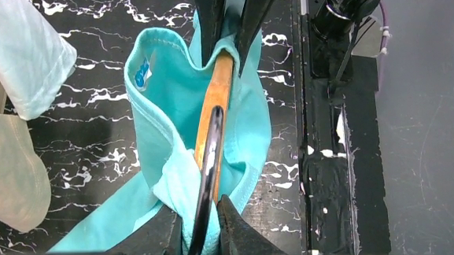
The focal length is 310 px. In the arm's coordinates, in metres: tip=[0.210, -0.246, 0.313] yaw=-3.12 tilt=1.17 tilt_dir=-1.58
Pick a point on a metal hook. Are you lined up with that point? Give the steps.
Metal hook: pixel (214, 138)
Where the gripper would land if lowered vertically: (202, 201)
Error right in the image ≈ 0.003 m
Error up in the image ≈ 0.021 m
Image right, in the arm's axes = (cos(yaw), sin(yaw)) = (cos(-3.12), sin(-3.12)) = (-1.000, -0.022)
Image up, in the arm's axes = (-sin(yaw), cos(yaw)) = (0.022, -1.000)
Move = error right × image right + error up × image up = 0.003 × (-1.000, -0.022) + 0.021 × (0.022, -1.000) = (-0.003, -0.021) m
New position = tip + move = (0.210, -0.246) + (-0.003, -0.021) = (0.207, -0.267) m
Distance to move = √((-0.003)² + (-0.021)²) = 0.021 m
Lined up (within 0.02 m)? 0.021 ≥ 0.02, so no
